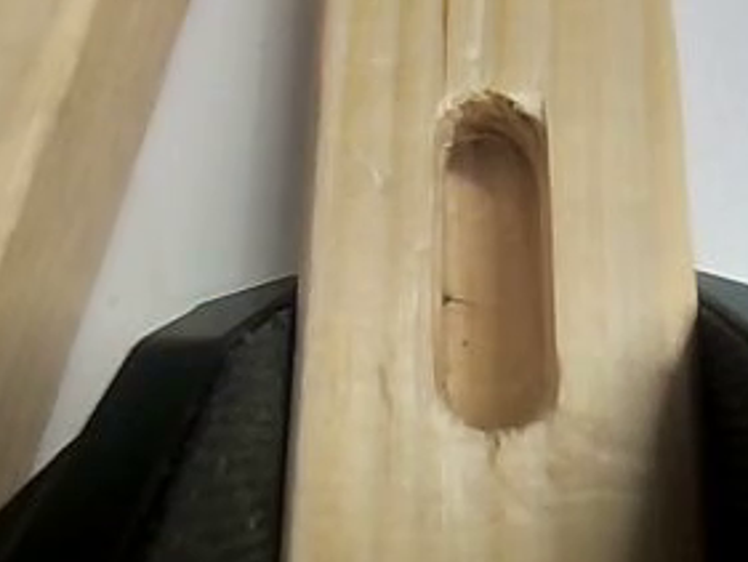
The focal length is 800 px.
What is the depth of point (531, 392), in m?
0.078
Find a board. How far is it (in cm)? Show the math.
Position in the image: (496, 27)
Edge pixels: (312, 186), (685, 186)
Apparent size = 685 - 312 = 373 px
Physical size ≈ 4.0 cm
Distance = focal length · physical size / apparent size = 800 · 4.0 / 373 = 8.6 cm
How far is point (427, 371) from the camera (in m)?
0.077
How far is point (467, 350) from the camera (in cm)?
8.2
